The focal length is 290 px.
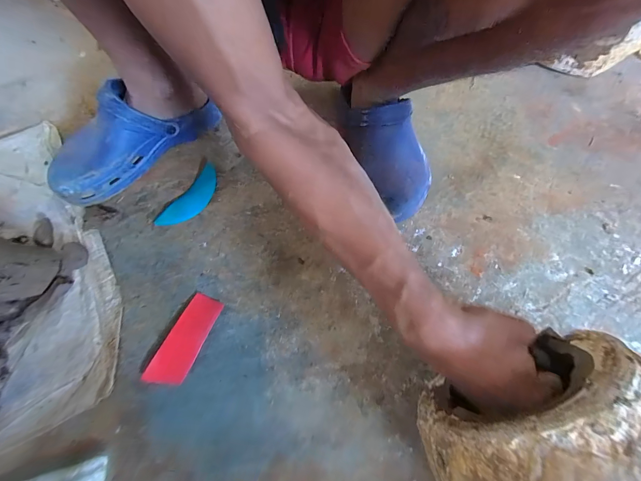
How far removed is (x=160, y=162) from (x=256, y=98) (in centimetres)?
31.4

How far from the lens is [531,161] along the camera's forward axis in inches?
19.33

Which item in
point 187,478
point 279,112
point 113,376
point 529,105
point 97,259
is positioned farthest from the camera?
point 529,105

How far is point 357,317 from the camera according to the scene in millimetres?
380

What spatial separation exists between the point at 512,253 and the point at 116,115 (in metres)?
0.577

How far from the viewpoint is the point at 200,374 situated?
35.1 cm

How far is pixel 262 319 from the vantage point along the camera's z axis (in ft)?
1.238

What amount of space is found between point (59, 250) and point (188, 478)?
1.049ft

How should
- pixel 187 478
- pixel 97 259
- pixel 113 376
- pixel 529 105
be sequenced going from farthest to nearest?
pixel 529 105 → pixel 97 259 → pixel 113 376 → pixel 187 478

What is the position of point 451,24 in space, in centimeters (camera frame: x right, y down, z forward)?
(9.3, -15.4, 20.8)

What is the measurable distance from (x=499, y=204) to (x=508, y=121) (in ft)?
0.620

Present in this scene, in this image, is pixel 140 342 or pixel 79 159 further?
pixel 79 159

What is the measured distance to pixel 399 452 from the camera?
32.2 centimetres

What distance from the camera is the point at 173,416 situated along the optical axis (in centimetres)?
33.1

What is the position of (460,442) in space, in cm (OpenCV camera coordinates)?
(10.2, 14.8, 21.4)

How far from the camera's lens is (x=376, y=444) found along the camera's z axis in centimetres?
32.5

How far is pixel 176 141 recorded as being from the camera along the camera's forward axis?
0.459 metres

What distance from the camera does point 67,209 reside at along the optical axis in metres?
0.429

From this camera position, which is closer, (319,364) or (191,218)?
(319,364)

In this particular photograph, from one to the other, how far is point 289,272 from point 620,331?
43.7 cm

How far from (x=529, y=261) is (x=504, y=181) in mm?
139

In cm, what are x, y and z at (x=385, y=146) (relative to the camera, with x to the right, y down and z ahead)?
(9.0, -13.0, 40.6)

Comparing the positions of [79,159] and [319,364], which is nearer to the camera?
[319,364]
